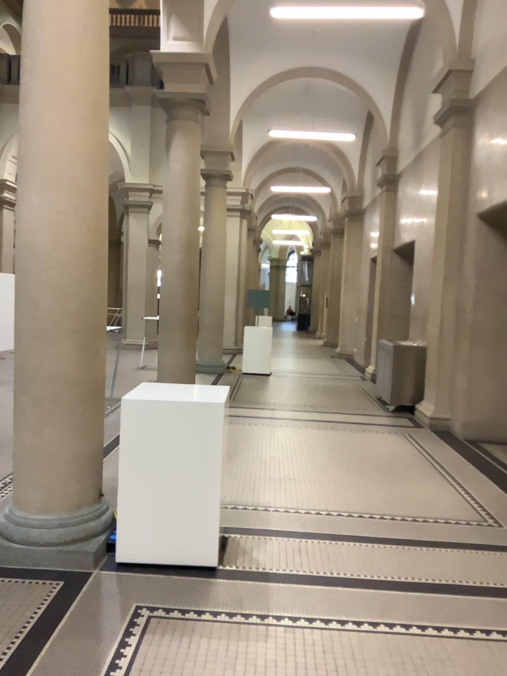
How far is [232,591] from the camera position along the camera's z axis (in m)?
3.02

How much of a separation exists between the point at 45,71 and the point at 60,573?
2.84 metres

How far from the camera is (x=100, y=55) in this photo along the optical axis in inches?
128

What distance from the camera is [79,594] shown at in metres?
2.93

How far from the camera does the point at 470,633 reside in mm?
2762

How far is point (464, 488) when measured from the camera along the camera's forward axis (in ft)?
15.8

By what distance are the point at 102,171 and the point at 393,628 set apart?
297 cm

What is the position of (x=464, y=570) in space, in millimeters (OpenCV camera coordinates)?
(1274, 1439, 3359)

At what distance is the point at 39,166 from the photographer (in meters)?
3.19

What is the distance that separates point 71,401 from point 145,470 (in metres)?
0.60

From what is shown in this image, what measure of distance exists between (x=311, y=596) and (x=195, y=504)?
0.81 m

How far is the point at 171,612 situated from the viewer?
2.79 meters

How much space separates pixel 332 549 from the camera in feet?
11.8

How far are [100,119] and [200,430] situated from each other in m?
1.93

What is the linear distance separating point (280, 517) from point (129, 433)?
1.44 metres

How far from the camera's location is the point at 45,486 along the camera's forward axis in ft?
10.9

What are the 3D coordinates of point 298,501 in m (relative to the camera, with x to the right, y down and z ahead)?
(0.36, 1.35, 4.40)

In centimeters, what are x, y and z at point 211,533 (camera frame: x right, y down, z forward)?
(-24, 117, 323)
